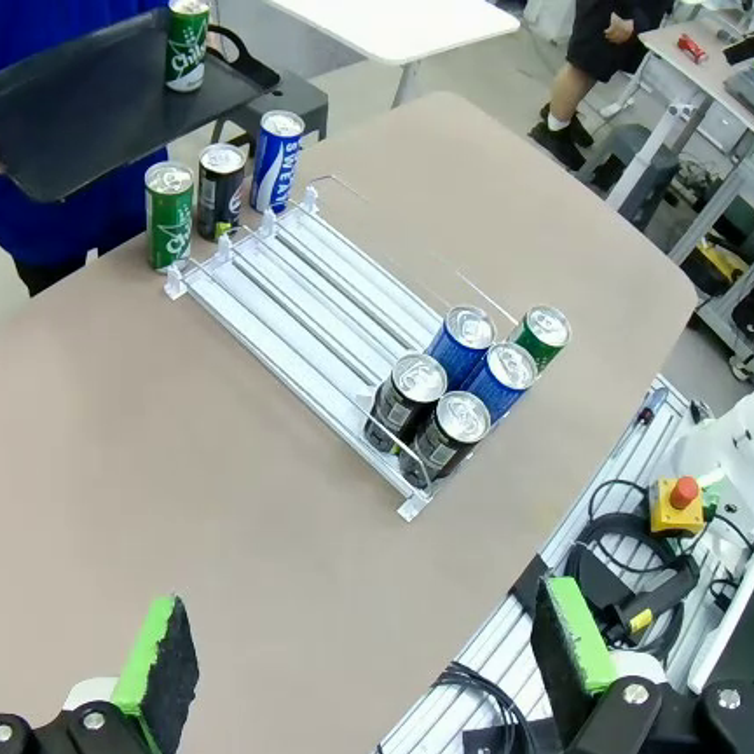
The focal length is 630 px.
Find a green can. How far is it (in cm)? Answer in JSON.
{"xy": [170, 178], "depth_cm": 61.6}
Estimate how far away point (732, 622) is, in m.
0.749
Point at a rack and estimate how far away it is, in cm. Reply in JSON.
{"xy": [318, 306], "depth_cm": 73.3}
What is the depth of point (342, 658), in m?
0.561
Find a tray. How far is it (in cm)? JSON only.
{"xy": [81, 109], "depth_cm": 70.1}
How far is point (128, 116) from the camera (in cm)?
71.1
